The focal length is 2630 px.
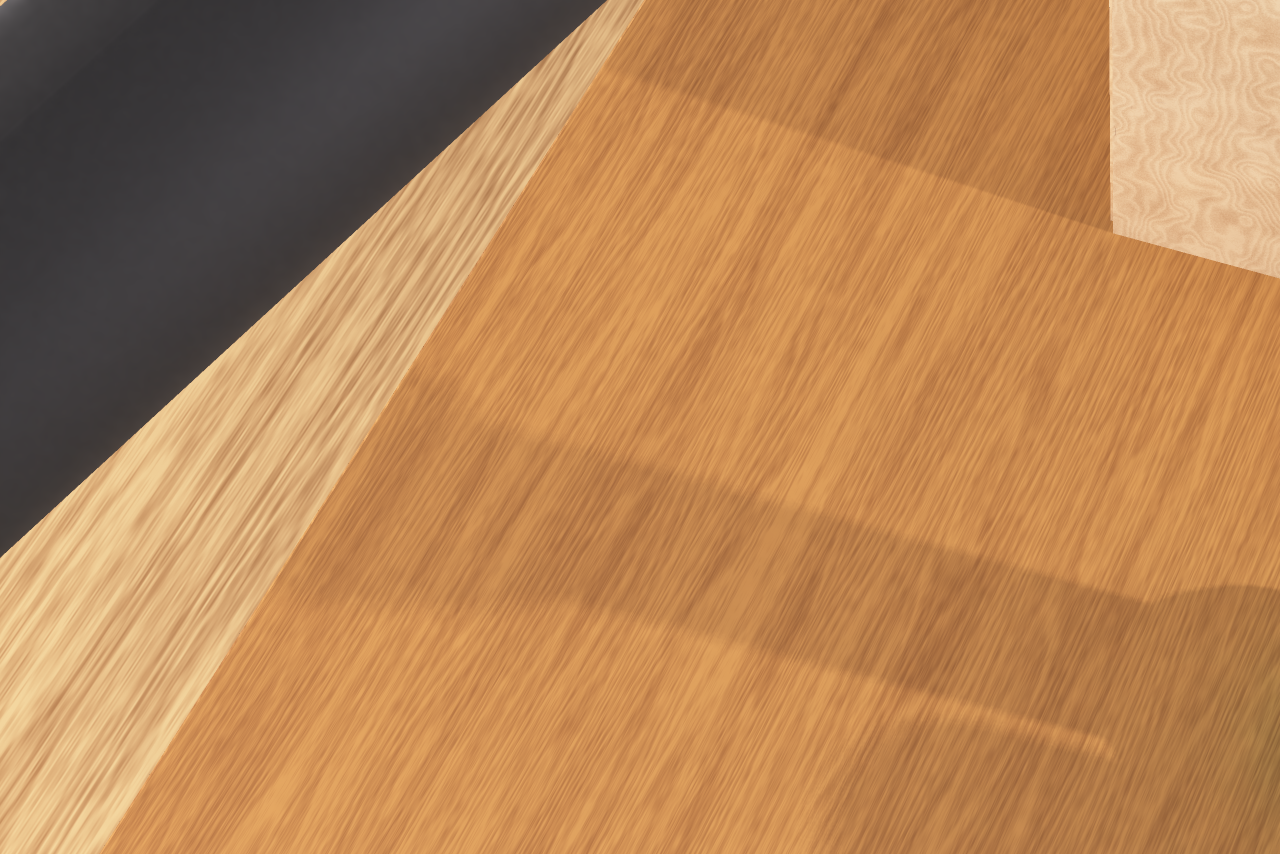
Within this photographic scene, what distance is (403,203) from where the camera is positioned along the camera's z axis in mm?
2152

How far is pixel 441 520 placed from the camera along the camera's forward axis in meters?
1.071

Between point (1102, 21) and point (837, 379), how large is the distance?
22.5 cm

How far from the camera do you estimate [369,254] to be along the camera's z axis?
2.125 metres

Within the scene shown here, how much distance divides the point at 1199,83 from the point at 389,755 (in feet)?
1.324

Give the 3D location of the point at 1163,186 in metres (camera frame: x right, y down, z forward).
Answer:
(0.212, -0.097, 1.068)

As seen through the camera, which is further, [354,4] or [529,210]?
[529,210]

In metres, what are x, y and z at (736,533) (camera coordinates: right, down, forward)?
(0.038, 0.042, 1.046)

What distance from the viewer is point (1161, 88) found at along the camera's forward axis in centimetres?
102.2

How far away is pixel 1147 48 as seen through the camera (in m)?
1.008

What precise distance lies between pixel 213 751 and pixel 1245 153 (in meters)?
0.465

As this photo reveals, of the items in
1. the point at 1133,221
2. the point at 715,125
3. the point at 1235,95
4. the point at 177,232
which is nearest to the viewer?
the point at 177,232

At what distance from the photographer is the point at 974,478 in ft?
3.428

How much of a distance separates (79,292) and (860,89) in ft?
2.823

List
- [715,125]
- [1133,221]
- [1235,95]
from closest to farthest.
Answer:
[1235,95] → [1133,221] → [715,125]

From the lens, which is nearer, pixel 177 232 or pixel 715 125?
pixel 177 232

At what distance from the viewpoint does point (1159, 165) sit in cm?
105.9

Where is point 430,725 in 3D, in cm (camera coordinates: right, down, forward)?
(-8.1, 11.5, 101.5)

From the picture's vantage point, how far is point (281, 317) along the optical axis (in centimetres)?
210.0

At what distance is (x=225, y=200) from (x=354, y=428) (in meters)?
1.685

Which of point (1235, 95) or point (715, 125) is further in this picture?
point (715, 125)

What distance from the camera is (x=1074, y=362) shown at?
3.512ft

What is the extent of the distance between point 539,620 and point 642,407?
0.108 m
